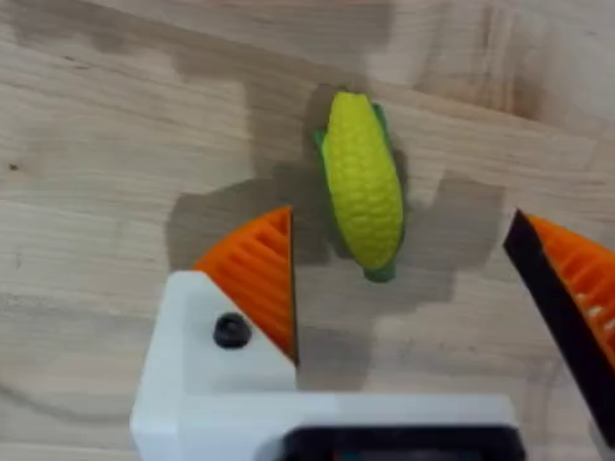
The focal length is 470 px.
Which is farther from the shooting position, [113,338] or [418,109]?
[113,338]

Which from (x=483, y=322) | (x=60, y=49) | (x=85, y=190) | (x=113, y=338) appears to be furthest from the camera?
(x=483, y=322)

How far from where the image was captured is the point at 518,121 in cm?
23.7

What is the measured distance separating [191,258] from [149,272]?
0.074ft

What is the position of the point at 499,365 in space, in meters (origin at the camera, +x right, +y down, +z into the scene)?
(0.128, 0.091, 0.318)

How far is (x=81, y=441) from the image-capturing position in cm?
27.2

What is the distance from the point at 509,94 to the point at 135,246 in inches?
7.73

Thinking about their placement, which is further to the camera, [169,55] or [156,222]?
[156,222]

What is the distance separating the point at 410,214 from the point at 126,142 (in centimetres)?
14.5

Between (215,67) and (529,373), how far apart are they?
0.286 meters

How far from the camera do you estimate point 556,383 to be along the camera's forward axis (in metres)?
0.335

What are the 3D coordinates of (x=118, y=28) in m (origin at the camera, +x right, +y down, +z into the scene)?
(-0.076, -0.081, 0.185)

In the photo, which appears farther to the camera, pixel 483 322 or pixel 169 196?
pixel 483 322

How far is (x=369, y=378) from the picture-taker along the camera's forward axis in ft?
0.972

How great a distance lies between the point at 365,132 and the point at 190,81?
0.256 feet

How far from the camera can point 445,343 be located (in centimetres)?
30.0

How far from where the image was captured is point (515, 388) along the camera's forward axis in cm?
32.8

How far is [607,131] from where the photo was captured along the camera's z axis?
0.251 m

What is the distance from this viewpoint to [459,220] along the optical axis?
10.12 inches

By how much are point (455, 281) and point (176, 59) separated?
0.634ft

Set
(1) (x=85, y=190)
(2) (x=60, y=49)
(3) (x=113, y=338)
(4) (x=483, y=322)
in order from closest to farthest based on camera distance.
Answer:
(2) (x=60, y=49) → (1) (x=85, y=190) → (3) (x=113, y=338) → (4) (x=483, y=322)

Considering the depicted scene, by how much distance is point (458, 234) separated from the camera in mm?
261

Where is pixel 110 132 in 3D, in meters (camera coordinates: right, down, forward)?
(-0.086, -0.043, 0.202)
